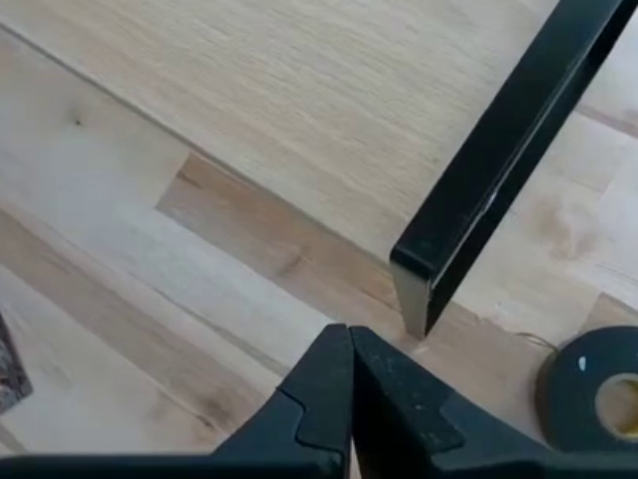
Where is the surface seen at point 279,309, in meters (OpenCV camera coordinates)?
(-0.024, 0.042, 0.306)

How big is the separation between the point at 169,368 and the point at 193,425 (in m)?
0.037

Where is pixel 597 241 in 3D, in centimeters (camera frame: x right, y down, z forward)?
(15.3, 0.1, 28.8)

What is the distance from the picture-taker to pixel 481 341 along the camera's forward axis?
28.4 centimetres

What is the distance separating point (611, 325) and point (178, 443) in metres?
0.249

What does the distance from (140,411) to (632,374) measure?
267 mm

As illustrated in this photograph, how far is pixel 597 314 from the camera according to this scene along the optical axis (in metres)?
0.278

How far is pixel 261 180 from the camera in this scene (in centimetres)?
16.7

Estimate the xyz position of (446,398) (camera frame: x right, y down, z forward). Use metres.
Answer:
(0.018, 0.022, 0.071)

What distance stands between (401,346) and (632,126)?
0.181 metres

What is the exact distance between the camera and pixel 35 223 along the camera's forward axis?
1.136 feet

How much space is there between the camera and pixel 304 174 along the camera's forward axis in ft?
0.543

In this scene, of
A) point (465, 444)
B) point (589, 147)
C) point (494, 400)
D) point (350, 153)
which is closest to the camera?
point (465, 444)

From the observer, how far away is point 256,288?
12.24 inches

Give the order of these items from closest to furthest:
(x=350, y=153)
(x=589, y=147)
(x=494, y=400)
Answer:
(x=350, y=153), (x=494, y=400), (x=589, y=147)

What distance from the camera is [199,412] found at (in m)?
0.297

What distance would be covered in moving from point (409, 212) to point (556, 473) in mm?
126

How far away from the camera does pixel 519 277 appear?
0.289m

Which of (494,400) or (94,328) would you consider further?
(94,328)

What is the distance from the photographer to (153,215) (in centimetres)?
33.4

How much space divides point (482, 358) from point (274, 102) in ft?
0.611

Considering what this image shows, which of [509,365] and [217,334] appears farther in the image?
[217,334]

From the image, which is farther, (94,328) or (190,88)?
(94,328)
